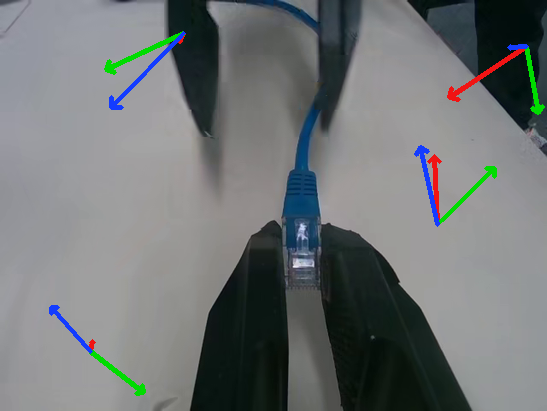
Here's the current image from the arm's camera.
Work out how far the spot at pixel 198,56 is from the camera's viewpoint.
12.6cm
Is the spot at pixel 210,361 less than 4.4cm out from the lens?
No
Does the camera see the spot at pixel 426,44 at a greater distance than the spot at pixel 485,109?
Yes
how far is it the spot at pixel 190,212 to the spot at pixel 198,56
6.8cm
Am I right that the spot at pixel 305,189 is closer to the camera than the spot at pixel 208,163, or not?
Yes
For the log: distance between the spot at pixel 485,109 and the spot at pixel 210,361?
17.6cm
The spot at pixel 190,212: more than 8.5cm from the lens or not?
Yes
